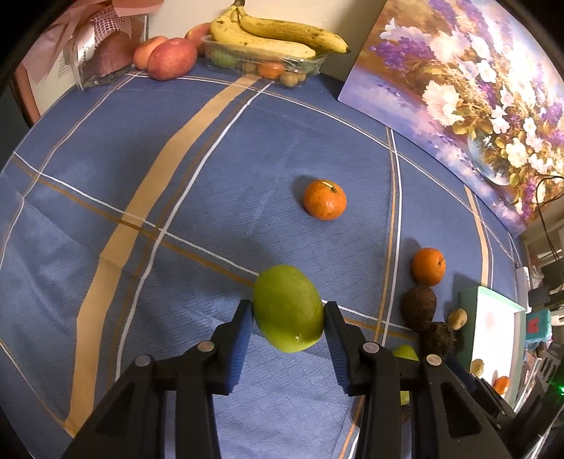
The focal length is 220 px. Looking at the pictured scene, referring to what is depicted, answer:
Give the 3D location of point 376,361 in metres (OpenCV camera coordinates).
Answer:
(0.032, 0.040, 0.064)

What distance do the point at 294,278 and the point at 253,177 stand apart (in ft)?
0.356

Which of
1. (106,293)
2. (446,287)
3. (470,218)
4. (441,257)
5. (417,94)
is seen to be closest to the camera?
(106,293)

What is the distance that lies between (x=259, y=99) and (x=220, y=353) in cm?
27.0

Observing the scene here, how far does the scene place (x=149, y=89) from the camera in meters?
0.196

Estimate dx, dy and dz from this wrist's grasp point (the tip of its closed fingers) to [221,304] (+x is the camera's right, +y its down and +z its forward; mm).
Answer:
(-44, 4, 10)

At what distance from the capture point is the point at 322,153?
21.0 cm

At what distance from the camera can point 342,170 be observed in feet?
0.685

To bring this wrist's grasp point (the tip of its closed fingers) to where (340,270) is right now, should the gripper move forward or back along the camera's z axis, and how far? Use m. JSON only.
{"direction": "forward", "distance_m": 0.042}

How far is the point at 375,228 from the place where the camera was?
196 millimetres

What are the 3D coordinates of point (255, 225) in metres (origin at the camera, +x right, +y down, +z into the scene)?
(-0.023, -0.017, 0.166)

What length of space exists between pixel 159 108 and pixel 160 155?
87mm

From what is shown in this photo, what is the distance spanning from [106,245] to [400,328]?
0.262m

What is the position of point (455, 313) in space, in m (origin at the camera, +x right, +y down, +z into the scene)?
(0.190, 0.073, 0.178)

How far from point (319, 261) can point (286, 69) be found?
27.3 cm

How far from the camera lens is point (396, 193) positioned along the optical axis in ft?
0.723

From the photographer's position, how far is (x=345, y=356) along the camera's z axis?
0.070 metres

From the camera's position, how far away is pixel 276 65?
0.227 meters

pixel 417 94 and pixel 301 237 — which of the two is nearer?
pixel 301 237

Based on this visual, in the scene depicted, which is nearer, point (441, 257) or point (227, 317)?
point (227, 317)

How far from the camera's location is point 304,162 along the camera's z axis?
19.9 cm

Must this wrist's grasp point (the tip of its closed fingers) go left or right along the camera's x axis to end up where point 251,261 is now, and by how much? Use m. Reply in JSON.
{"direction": "left", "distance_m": 0.024}

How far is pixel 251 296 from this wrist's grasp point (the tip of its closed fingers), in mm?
29

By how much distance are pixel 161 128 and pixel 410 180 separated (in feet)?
0.990

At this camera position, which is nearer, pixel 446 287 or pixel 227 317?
pixel 227 317

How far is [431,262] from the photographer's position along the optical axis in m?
0.171

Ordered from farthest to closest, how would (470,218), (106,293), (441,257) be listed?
(470,218) → (441,257) → (106,293)
